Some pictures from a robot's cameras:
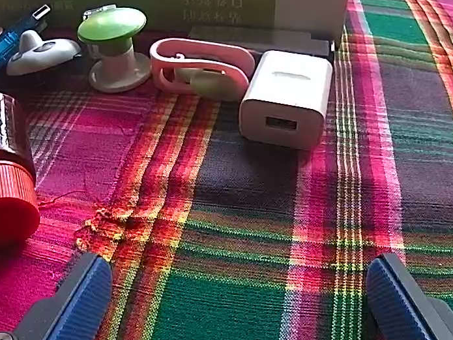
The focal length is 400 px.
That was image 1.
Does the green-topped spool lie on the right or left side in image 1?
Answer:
left
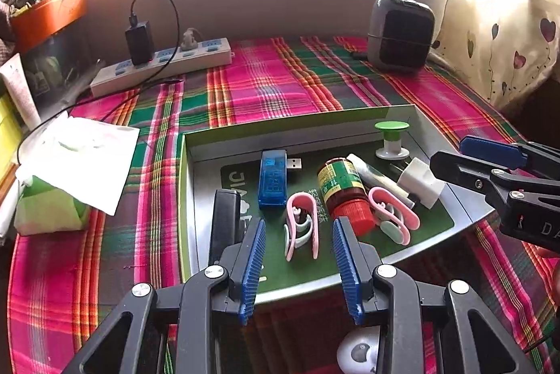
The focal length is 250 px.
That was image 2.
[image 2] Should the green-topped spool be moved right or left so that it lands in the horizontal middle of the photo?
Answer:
left
